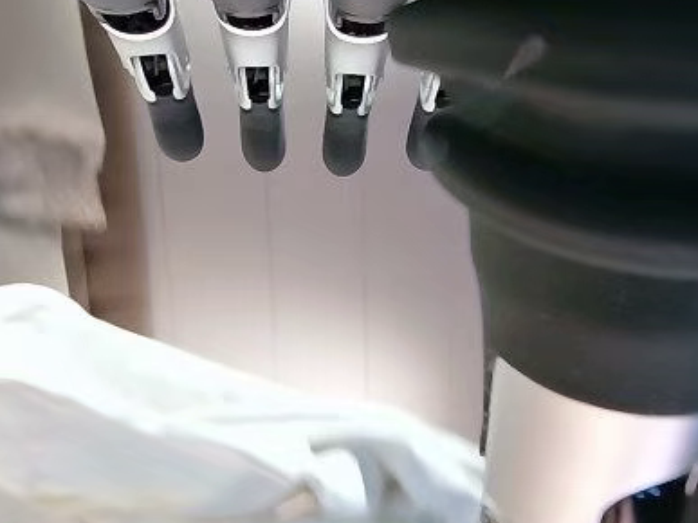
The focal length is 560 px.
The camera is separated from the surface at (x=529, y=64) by 5.1 centimeters.
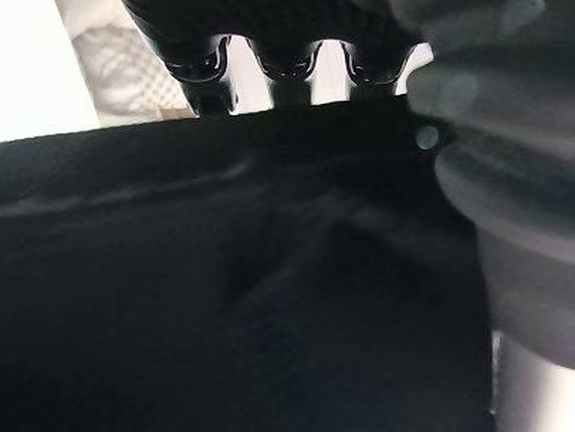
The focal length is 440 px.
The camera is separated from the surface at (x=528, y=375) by 6.3 centimeters.
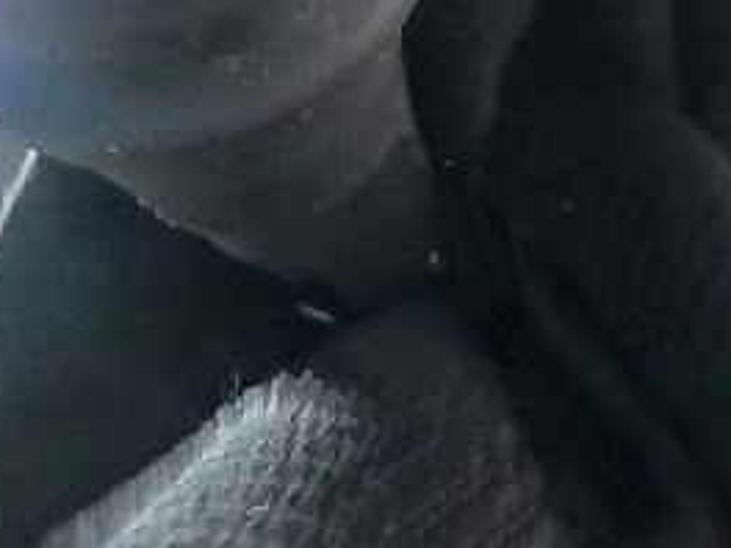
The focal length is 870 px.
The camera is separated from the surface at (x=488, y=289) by 6.9 centimeters.
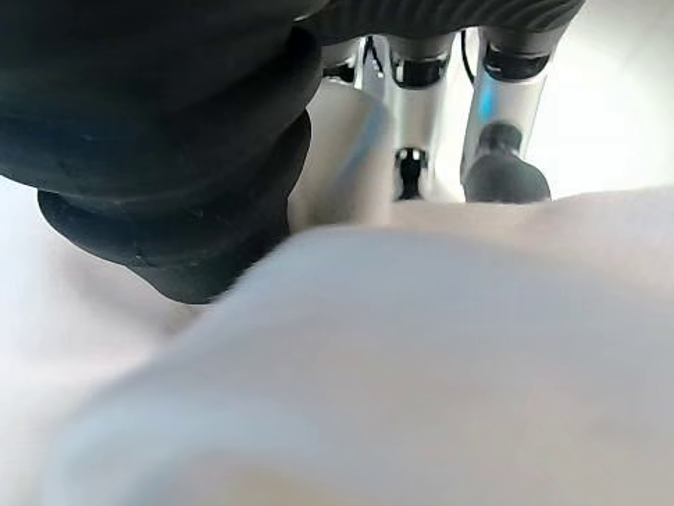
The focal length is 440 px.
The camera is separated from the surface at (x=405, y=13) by 9.7 centimeters.
